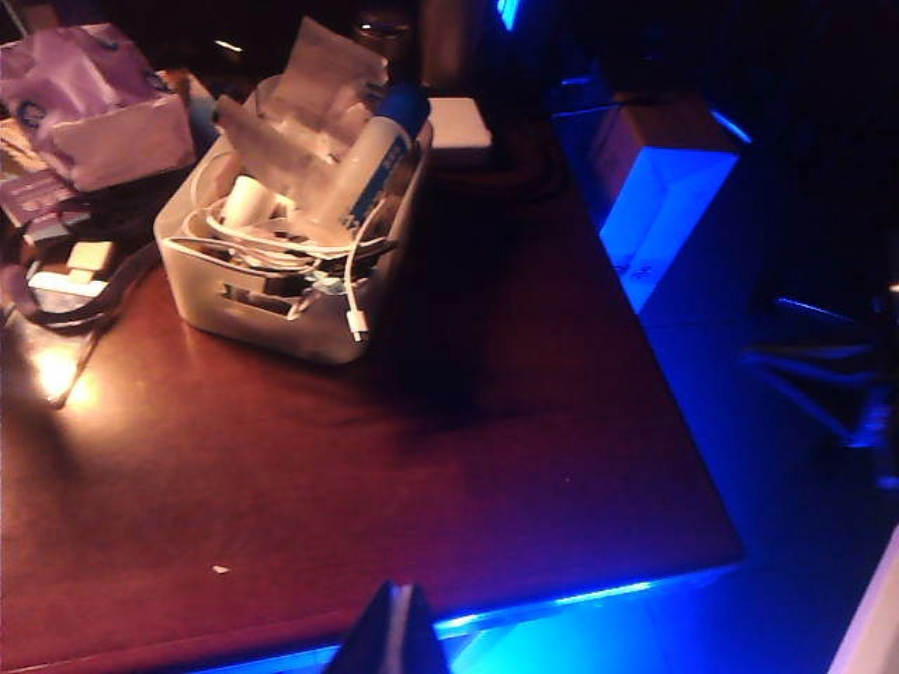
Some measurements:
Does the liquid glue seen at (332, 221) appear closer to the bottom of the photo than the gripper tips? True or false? false
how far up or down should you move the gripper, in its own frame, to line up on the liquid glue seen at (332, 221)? 74 mm down
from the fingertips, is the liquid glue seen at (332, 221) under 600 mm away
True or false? true
